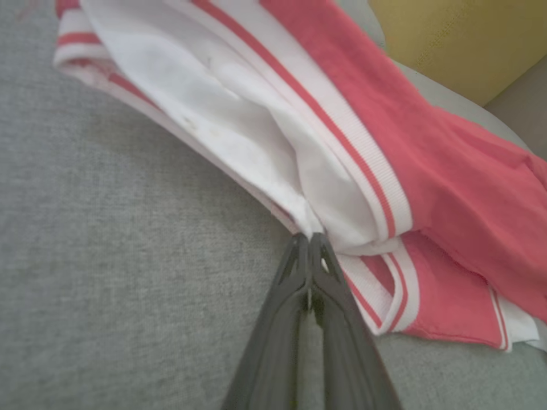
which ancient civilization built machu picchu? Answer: machu picchu was built by the inca in the 15th century.
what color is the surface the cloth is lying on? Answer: gray
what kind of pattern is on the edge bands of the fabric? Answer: the bands have stripes running along them, in white and a reddish pink.
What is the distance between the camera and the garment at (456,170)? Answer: Estimated at 11.8 cm.
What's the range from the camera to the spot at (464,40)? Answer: Its depth is about 50.6 cm.
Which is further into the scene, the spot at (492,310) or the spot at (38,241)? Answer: The spot at (492,310) is the farther one.
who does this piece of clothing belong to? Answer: i can't tell who owns it from the photo.
